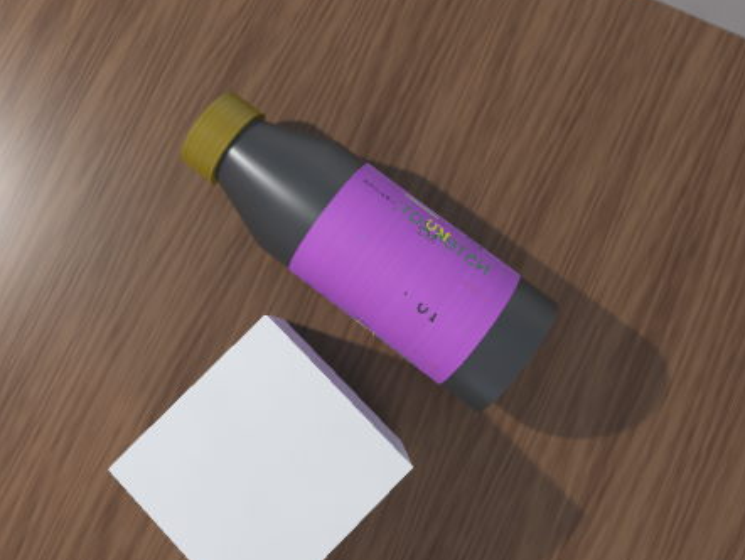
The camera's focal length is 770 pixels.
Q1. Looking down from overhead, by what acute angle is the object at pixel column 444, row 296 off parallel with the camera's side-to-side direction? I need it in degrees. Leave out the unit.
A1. 37

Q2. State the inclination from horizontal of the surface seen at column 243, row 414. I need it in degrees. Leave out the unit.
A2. 0

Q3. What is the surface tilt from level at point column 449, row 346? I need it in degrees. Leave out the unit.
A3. 32

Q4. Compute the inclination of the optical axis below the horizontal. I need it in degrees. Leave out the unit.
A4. 86

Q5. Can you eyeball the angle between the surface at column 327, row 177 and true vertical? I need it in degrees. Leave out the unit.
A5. 70

